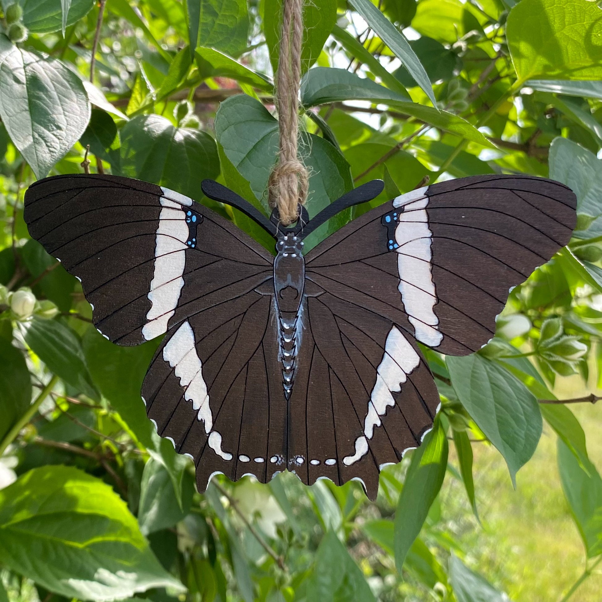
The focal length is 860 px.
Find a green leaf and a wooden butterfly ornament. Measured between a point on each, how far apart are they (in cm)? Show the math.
Green leaf: at (373, 92), depth ≈ 17.4 cm
Wooden butterfly ornament: at (298, 309), depth ≈ 15.8 cm
Offset in the image plane ≈ 4.7 cm
Depth offset = 17.4 − 15.8 = 1.6 cm
Straight-line distance = √(offset in the image plane² + depth offset²) = √(4.7² + 1.6²) = 5.0 cm
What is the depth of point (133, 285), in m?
0.16
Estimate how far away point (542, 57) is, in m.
0.19
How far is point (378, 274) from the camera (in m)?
0.16
